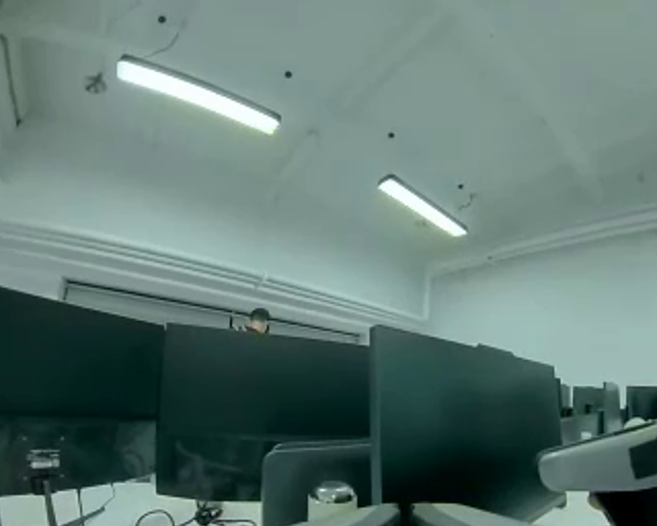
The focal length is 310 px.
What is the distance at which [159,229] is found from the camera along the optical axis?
9.998ft

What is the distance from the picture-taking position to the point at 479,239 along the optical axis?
4.135 m

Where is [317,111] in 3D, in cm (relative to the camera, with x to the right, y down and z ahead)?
(-13.6, -141.1, 296.4)

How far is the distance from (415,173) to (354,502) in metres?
3.559

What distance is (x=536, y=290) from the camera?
3235 mm

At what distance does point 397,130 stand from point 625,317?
302.3 centimetres

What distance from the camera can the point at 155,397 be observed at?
25.22 inches

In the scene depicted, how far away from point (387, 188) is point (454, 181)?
1104 millimetres

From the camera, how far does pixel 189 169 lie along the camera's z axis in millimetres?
3352

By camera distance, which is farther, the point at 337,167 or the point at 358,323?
the point at 358,323

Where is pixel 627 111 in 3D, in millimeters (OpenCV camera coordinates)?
(2434, -1550, 1966)

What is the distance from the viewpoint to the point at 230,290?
3371 millimetres

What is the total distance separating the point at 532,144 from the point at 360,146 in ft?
5.679

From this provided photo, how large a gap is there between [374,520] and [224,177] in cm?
379.5

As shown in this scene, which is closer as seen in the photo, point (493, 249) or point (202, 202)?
point (202, 202)

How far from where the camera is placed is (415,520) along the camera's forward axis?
74mm

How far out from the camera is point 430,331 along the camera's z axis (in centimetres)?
435.9

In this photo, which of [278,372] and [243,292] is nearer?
[278,372]

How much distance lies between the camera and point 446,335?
4.086 meters

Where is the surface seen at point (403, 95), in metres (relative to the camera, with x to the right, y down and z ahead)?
(0.592, -1.499, 2.678)

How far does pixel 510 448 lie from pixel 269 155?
353.8 cm

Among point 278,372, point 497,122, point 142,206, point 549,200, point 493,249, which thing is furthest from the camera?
point 493,249

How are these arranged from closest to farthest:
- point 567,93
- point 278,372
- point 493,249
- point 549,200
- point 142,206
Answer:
point 278,372 < point 567,93 < point 142,206 < point 549,200 < point 493,249
